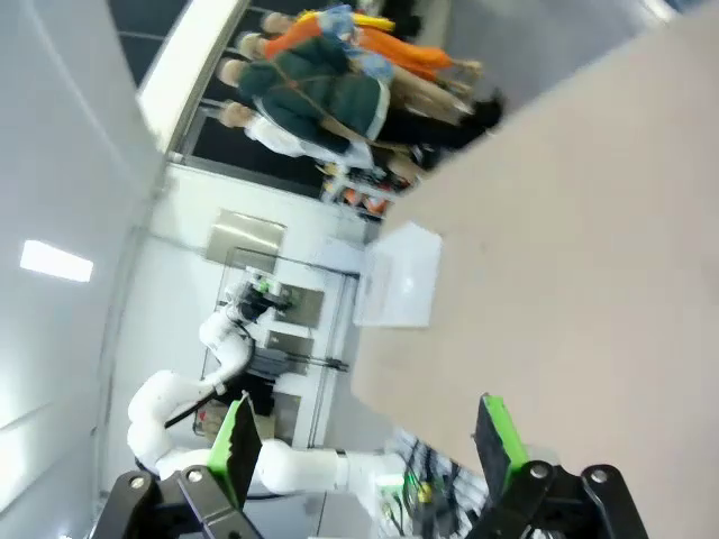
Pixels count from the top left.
- In this image, is the surface at (296,236) over 3 m away from the camera? (yes/no)
= Yes
- In this image, is the surface at (562,329) over 0.74 m away from the camera? (yes/no)
= No
- In this image, is the surface at (147,290) over 9 m away from the camera? (yes/no)
= No
